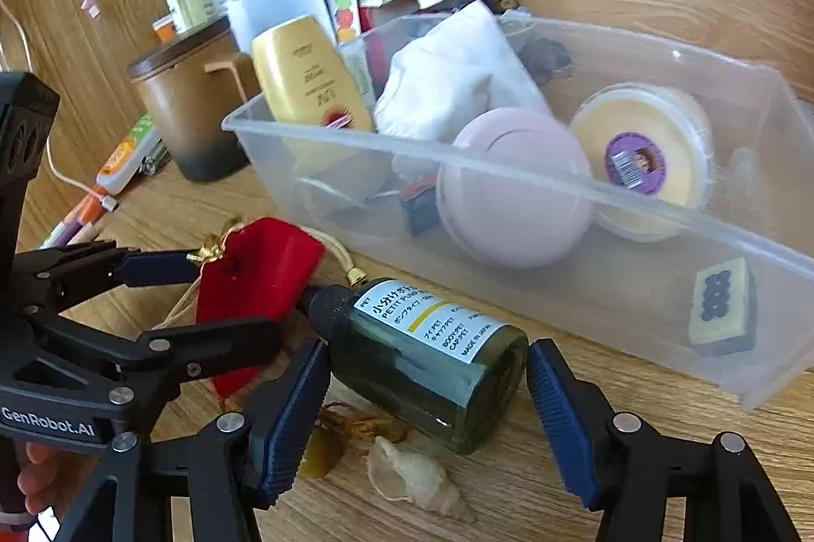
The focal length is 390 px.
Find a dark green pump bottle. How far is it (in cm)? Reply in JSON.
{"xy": [433, 361], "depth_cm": 9.4}
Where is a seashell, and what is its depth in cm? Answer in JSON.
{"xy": [402, 474], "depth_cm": 10.4}
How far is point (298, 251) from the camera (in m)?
0.150
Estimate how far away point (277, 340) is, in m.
0.132
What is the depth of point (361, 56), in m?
0.224
